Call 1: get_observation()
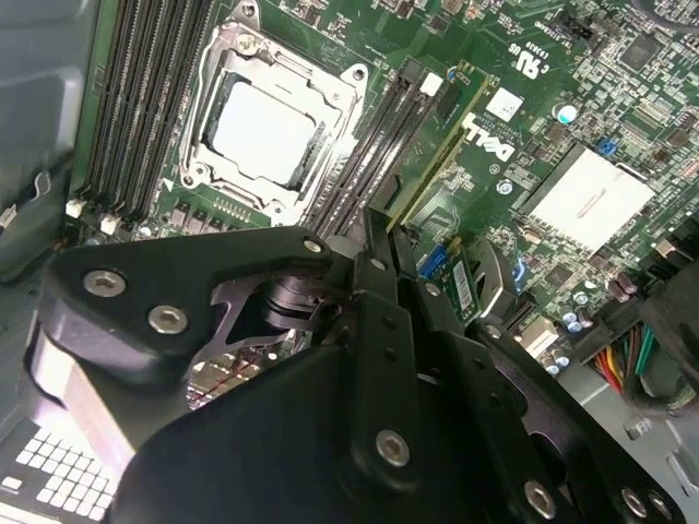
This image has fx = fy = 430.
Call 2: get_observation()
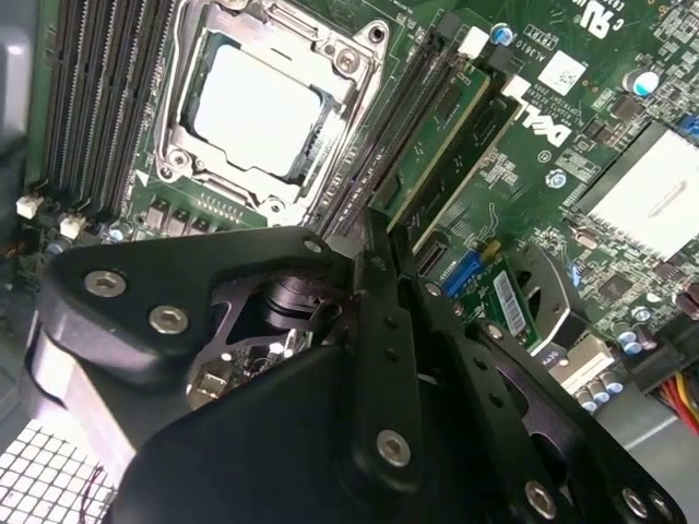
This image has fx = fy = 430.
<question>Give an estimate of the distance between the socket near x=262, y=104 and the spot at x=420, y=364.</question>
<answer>From the socket near x=262, y=104 to the spot at x=420, y=364 it is 11.8 centimeters.</answer>
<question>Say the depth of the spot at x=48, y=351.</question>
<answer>The estimated depth of the spot at x=48, y=351 from the camera is 6.9 centimeters.</answer>
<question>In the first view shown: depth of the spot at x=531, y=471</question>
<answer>The camera is separated from the spot at x=531, y=471 by 7.0 centimeters.</answer>
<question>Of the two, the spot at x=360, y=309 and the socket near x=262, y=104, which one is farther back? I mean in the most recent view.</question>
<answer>Of the pair the spot at x=360, y=309 and the socket near x=262, y=104, the one farther out is the socket near x=262, y=104.</answer>
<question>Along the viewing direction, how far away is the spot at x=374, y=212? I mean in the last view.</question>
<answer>The z-distance from the camera to the spot at x=374, y=212 is 15.8 centimeters.</answer>
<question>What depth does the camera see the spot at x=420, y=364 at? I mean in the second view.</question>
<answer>The range from the camera to the spot at x=420, y=364 is 10.5 centimeters.</answer>
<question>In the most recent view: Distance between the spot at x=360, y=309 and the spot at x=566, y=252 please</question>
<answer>From the spot at x=360, y=309 to the spot at x=566, y=252 it is 14.3 centimeters.</answer>
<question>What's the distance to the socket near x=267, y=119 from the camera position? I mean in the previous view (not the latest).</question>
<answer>The camera sees the socket near x=267, y=119 at a depth of 20.9 centimeters.</answer>
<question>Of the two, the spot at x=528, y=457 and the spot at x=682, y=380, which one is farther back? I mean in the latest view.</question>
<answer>Checking the spot at x=528, y=457 against the spot at x=682, y=380, the farther from the camera turns out to be the spot at x=682, y=380.</answer>
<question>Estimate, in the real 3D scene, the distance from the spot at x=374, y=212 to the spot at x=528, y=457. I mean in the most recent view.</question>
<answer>The spot at x=528, y=457 lies at a distance from the spot at x=374, y=212 of about 10.1 centimeters.</answer>
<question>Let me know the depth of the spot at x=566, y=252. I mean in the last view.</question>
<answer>The depth at the spot at x=566, y=252 is 19.8 centimeters.</answer>
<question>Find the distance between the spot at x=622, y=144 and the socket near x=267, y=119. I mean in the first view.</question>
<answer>The segment joining the spot at x=622, y=144 and the socket near x=267, y=119 has a length of 17.2 centimeters.</answer>
